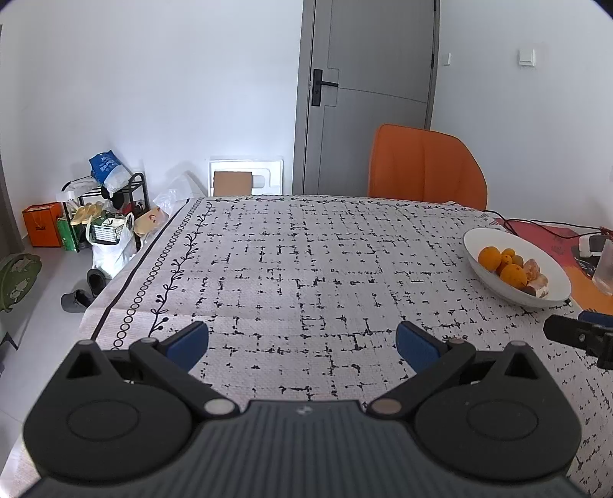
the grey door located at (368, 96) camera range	150 cm
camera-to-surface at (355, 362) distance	24 cm
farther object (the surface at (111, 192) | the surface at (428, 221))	the surface at (111, 192)
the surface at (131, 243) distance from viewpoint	142 cm
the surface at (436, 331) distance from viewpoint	27 cm
